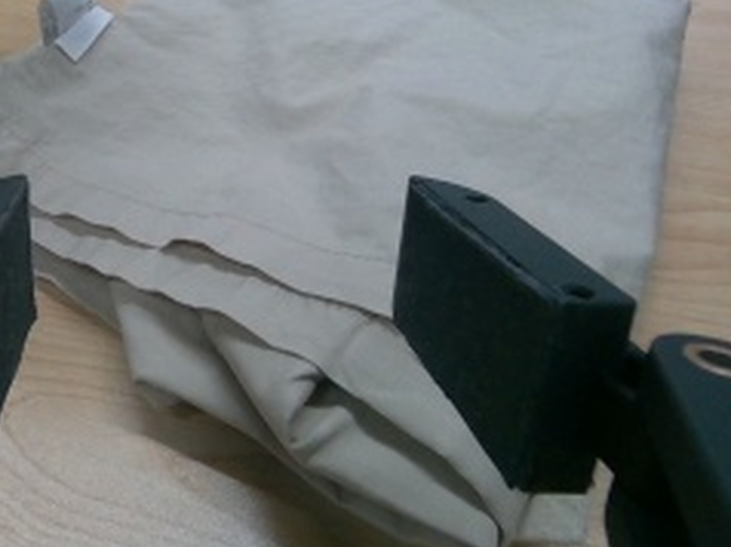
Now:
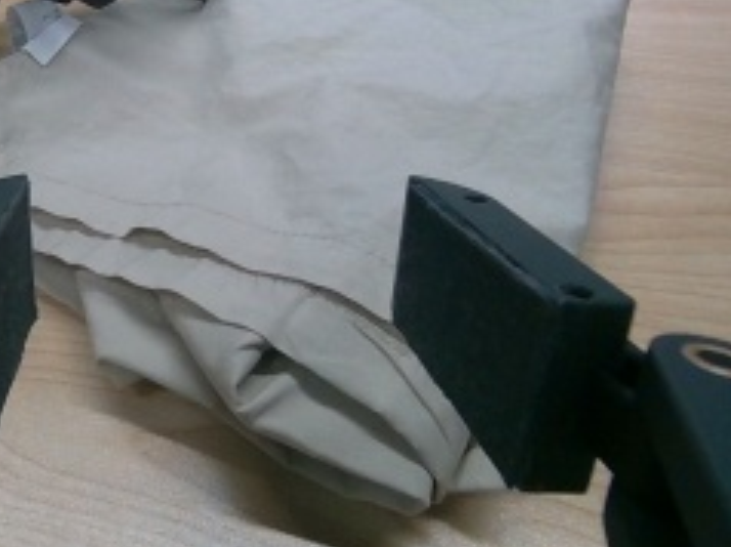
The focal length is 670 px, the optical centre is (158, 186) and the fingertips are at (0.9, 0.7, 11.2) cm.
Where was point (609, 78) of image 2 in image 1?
[671, 95]
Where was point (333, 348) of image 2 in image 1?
[392, 382]
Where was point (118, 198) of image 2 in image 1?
[155, 205]
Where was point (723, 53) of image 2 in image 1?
out of view
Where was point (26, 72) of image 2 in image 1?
[57, 68]
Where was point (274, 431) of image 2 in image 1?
[329, 470]
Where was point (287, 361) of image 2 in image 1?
[342, 394]
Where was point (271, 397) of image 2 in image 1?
[326, 433]
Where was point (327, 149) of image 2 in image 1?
[376, 162]
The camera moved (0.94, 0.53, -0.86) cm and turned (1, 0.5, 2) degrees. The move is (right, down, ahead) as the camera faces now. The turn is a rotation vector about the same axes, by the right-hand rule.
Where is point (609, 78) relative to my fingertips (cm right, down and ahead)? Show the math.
In image 1: (671, 95)
Lens distortion: small
With the camera's turn undone = (671, 95) rotated by (-1, -0.5, -2) degrees = (657, 90)
Disparity in x = 657 - 609 = 48 px
Pixels from centre = 657 - 158 = 499 px
Depth = (focal length * move right - pixels from centre * move ahead) / disparity = (670 * 0.94 - 499 * (-0.86)) / 48 = (629.8 - (-429.14)) / 48 = 1058.94 / 48 = 22.1 cm
Right of the camera ~ 15.1 cm
Down from the camera ~ -3.6 cm
From the fingertips = (right, down, depth) - fingertips = (15.1, -3.6, 22.1) - (0.9, 0.7, 11.2) = (14.2, -4.3, 10.9) cm
Between the fingers? no
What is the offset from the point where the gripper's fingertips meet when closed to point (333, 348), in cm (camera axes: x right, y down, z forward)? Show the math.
In image 1: (392, 382)
Lens distortion: small
With the camera's turn undone = (392, 382) rotated by (-1, -0.5, -2) degrees = (394, 386)
Disparity in x = 394 - 333 = 61 px
Pixels from centre = 394 - 158 = 236 px
Depth = (focal length * move right - pixels from centre * move ahead) / disparity = (670 * 0.94 - 236 * (-0.86)) / 61 = (629.8 - (-202.96)) / 61 = 832.76 / 61 = 13.7 cm
Right of the camera = (x - centre x) * depth / focal length = (333 - 158) * 13.7 / 670 = 3.6 cm
Down from the camera = (y - centre y) * depth / focal length = (348 - 186) * 13.7 / 670 = 3.3 cm
From the fingertips = (right, down, depth) - fingertips = (3.6, 3.3, 13.7) - (0.9, 0.7, 11.2) = (2.7, 2.6, 2.5) cm
Between the fingers? no
